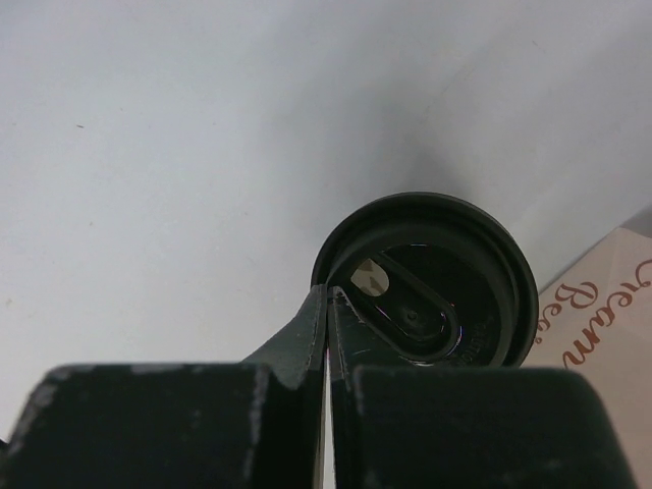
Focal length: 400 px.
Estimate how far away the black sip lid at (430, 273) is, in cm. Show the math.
Physical size ≈ 9.1 cm
Edge pixels: (355, 212), (527, 353)
Apparent size = √((527 - 355)² + (353 - 212)²) = 222 px
Depth = focal length × physical size / apparent size = 400 × 9.1 / 222 = 16.4 cm
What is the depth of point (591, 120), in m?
0.229
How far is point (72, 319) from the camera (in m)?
0.252
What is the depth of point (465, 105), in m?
0.222
